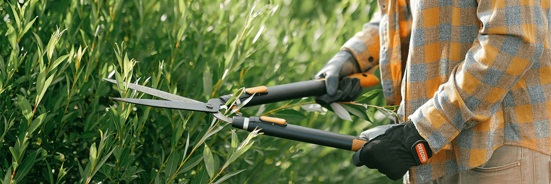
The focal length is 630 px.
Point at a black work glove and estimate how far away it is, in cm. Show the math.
Position in the image: (394, 150)
Edges: (352, 159), (428, 143)
Size in the image = sqrt((428 - 352)^2 + (159 - 143)^2) = 78 px
Physical size ≈ 17.2 cm
Depth = focal length * physical size / size in the image = 630 * 17.2 / 78 = 138.9 cm
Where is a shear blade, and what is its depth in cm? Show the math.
Position in the image: (173, 105)
Edges: (110, 98), (218, 109)
Size in the image = sqrt((218 - 110)^2 + (109 - 98)^2) = 109 px
Physical size ≈ 22.9 cm
Depth = focal length * physical size / size in the image = 630 * 22.9 / 109 = 132.4 cm
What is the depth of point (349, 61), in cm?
175.2
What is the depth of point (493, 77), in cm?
127.2
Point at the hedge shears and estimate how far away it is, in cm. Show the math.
Position in the image: (258, 100)
Edges: (110, 98), (366, 140)
Size in the image = sqrt((366 - 110)^2 + (140 - 98)^2) = 259 px
Physical size ≈ 59.3 cm
Depth = focal length * physical size / size in the image = 630 * 59.3 / 259 = 144.2 cm
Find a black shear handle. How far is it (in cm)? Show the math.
Position in the image: (295, 90)
Edges: (223, 100), (377, 78)
Size in the image = sqrt((377 - 223)^2 + (100 - 78)^2) = 156 px
Physical size ≈ 39.1 cm
Depth = focal length * physical size / size in the image = 630 * 39.1 / 156 = 157.9 cm
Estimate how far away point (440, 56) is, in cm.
140.4
